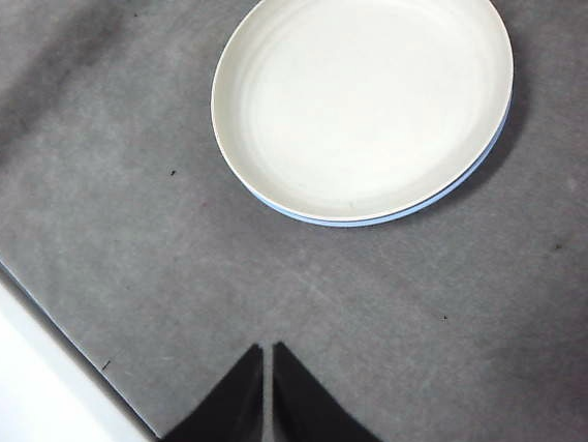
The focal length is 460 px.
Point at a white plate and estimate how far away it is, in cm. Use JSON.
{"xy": [357, 109], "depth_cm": 34.1}
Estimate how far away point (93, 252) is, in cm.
38.0
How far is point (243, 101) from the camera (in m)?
0.36
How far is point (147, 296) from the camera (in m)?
0.35
